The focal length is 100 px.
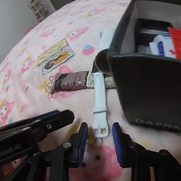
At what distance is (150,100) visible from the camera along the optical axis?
0.203 ft

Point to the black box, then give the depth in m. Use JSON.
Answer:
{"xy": [168, 92], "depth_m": 0.046}

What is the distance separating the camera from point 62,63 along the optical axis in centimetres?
22.9

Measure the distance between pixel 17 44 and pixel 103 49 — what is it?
89.3cm

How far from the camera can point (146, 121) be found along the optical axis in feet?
0.328

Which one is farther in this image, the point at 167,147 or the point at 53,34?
the point at 53,34

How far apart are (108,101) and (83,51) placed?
0.453 feet

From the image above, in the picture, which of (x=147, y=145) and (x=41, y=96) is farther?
(x=41, y=96)

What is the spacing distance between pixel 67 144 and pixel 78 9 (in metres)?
0.738

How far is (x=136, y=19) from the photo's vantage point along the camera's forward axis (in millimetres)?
141

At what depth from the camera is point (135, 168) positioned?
0.048m

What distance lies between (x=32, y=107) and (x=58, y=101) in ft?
0.221

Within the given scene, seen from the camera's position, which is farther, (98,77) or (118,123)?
(98,77)

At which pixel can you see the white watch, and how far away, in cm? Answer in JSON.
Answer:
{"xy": [99, 90], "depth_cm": 14.8}

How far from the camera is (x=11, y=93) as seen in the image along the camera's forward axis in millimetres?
260

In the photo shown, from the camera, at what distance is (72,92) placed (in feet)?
0.564

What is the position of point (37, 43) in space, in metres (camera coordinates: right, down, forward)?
(-0.238, -0.209, 0.388)

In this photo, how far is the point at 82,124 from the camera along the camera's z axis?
113 mm

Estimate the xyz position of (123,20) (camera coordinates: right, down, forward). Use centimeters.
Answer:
(2.5, -5.9, 6.9)
